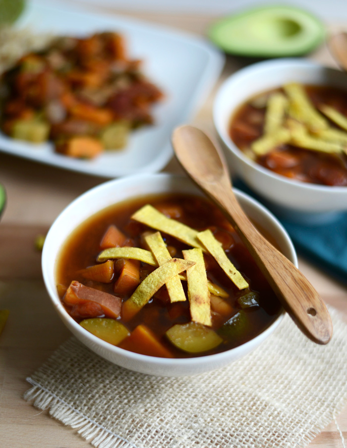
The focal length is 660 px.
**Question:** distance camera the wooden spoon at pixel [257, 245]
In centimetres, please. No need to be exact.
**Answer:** 33 centimetres

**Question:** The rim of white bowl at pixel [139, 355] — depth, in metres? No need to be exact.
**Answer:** 0.30 metres

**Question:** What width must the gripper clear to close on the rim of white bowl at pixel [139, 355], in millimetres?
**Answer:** 116 millimetres

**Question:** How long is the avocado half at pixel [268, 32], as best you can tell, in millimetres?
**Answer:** 110 millimetres

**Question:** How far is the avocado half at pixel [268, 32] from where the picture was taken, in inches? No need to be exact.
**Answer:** 25 inches

